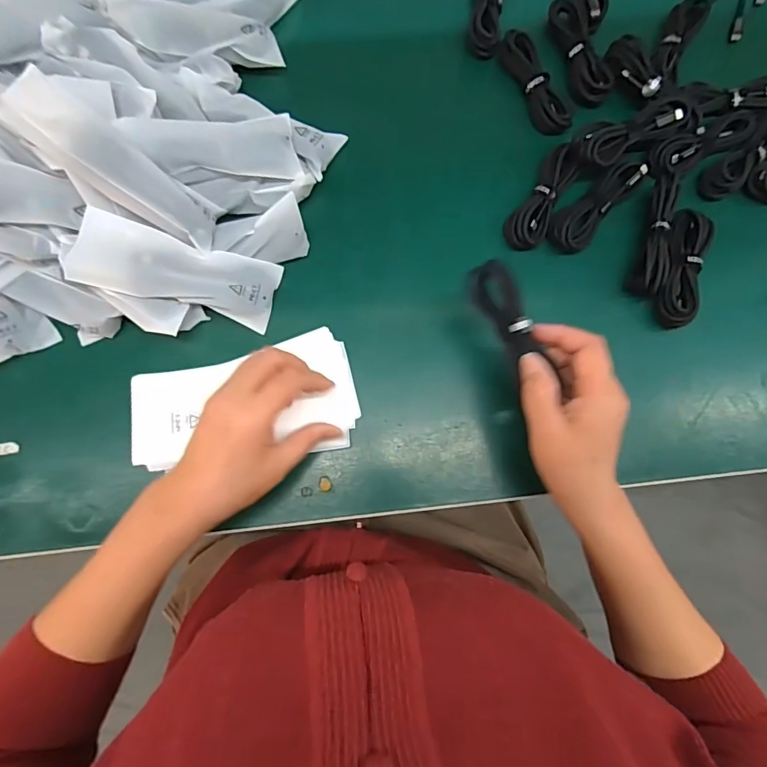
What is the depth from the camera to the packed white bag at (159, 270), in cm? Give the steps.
Opposite edges: (71, 245), (272, 305)
Actual size across the line of sight ≈ 17.2 cm
Apparent size = √((272 - 71)² + (305 - 245)²) = 210 px
Focal length ≈ 450 px
Depth = focal length · actual size / apparent size = 450 · 17.2 / 210 = 36.9 cm
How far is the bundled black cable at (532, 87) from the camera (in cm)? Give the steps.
Opposite edges: (506, 31), (561, 134)
Actual size across the line of sight ≈ 11.3 cm
Apparent size = √((561 - 506)² + (134 - 31)²) = 117 px
Depth = focal length · actual size / apparent size = 450 · 11.3 / 117 = 43.5 cm
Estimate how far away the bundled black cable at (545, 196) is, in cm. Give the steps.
Opposite edges: (574, 147), (510, 248)
Actual size across the line of sight ≈ 10.9 cm
Apparent size = √((574 - 510)² + (248 - 147)²) = 120 px
Depth = focal length · actual size / apparent size = 450 · 10.9 / 120 = 40.9 cm
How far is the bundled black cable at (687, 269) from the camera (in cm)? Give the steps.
Opposite edges: (697, 211), (670, 329)
Actual size across the line of sight ≈ 10.6 cm
Apparent size = √((697 - 670)² + (329 - 211)²) = 121 px
Depth = focal length · actual size / apparent size = 450 · 10.6 / 121 = 39.4 cm
